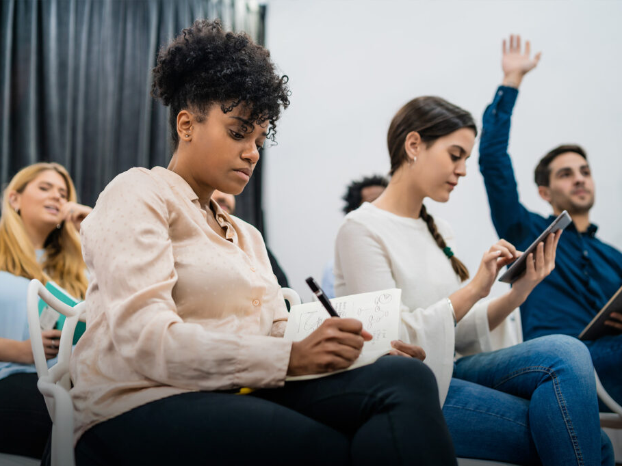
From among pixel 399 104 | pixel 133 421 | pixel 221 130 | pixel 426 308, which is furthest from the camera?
pixel 399 104

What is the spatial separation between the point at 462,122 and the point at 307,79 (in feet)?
5.15

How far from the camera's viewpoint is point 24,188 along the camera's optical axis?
1874 mm

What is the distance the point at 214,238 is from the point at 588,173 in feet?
5.56

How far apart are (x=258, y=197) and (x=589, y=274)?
1.83 m

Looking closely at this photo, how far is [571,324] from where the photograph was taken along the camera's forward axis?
65.6 inches

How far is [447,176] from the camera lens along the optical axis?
1.39 metres

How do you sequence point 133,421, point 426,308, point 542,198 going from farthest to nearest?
point 542,198, point 426,308, point 133,421

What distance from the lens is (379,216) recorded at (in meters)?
1.38

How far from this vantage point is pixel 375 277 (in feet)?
4.07

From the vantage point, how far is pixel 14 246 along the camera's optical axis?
169cm

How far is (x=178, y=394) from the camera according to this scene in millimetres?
679

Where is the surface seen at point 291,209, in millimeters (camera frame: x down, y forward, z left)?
(-128, 2987, 104)

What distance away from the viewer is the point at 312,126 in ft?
9.52

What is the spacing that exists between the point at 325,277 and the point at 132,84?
141cm

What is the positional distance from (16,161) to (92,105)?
0.45 metres

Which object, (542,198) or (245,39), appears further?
(542,198)

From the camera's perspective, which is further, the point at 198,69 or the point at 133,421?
the point at 198,69

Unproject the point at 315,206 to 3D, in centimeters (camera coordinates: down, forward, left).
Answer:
(-14, 289, -3)

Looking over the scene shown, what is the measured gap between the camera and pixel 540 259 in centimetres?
118

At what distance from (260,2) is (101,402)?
2.90 m

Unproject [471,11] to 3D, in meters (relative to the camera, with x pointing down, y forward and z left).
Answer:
(-0.95, 2.32, -0.69)

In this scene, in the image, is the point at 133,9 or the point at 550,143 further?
the point at 133,9
